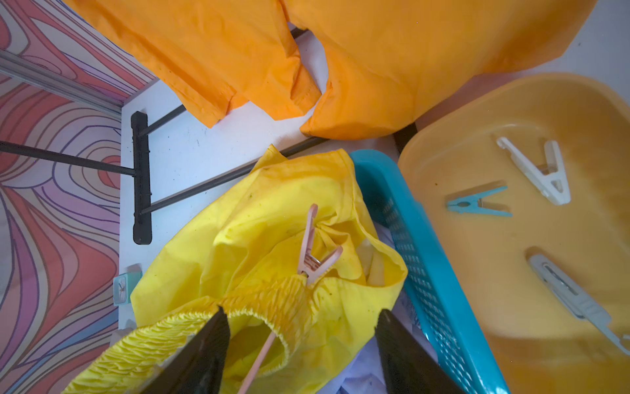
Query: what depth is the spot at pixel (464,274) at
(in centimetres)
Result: 24.2
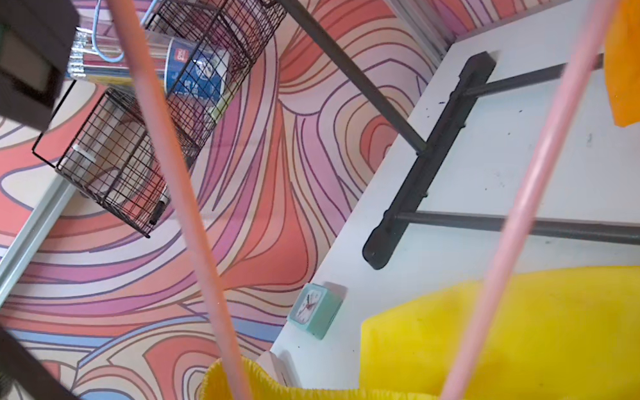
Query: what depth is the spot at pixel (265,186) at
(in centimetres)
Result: 71.3
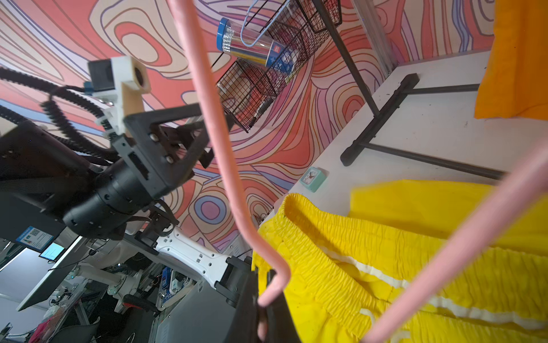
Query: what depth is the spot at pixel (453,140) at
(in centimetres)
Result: 39.0
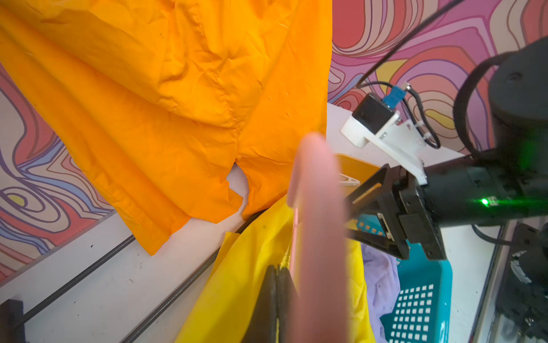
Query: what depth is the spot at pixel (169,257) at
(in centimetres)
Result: 42.6
